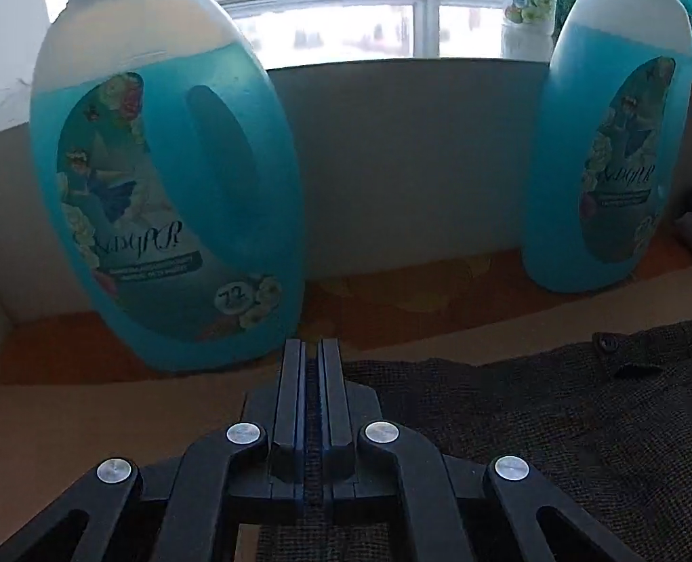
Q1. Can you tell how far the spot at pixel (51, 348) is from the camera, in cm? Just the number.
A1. 30.5

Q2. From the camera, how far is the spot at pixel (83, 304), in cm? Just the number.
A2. 33.2

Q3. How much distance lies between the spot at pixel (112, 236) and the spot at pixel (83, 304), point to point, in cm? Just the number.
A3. 17.2

